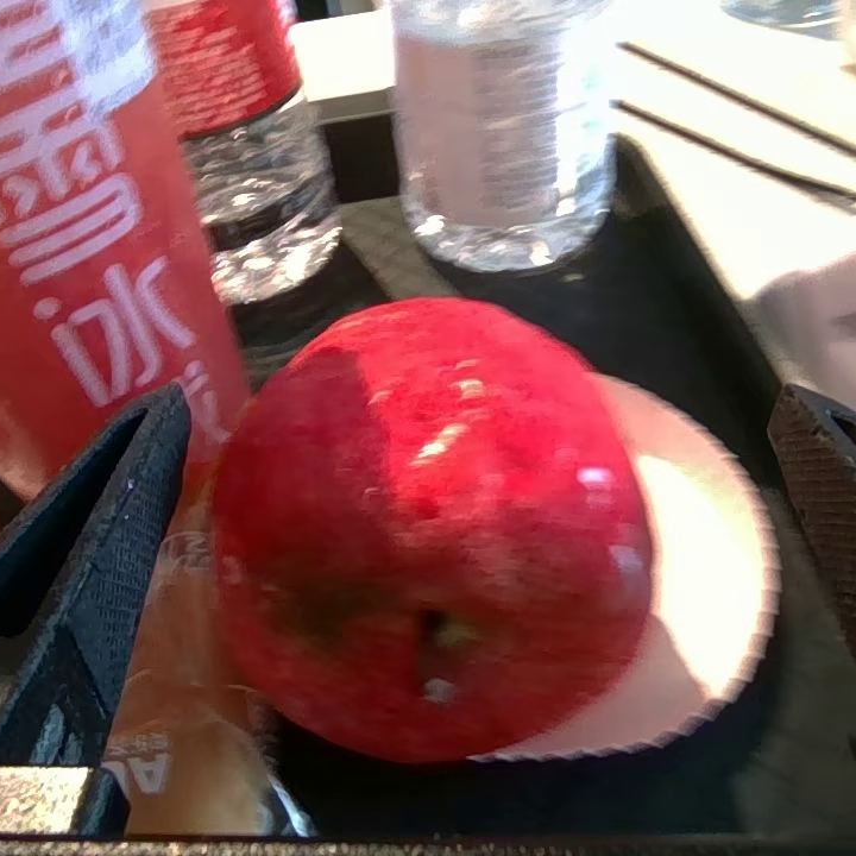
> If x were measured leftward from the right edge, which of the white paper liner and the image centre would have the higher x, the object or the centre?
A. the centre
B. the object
A
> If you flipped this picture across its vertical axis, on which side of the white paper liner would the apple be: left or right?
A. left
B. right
B
